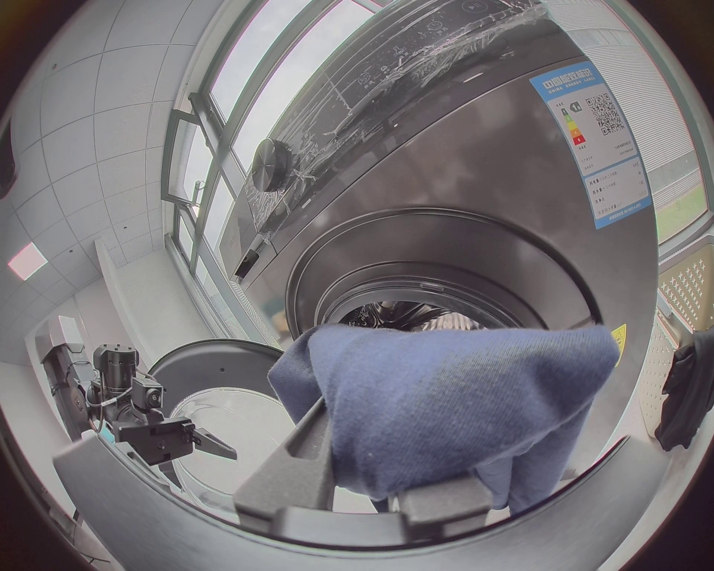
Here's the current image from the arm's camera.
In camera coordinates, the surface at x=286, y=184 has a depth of 183 mm.
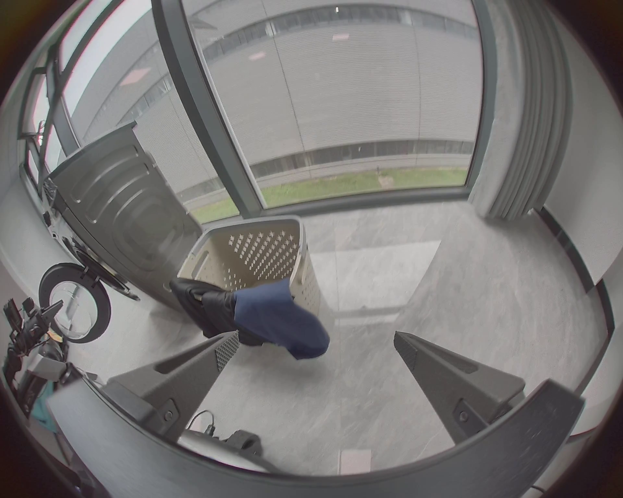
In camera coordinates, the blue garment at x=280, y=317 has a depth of 314 mm.
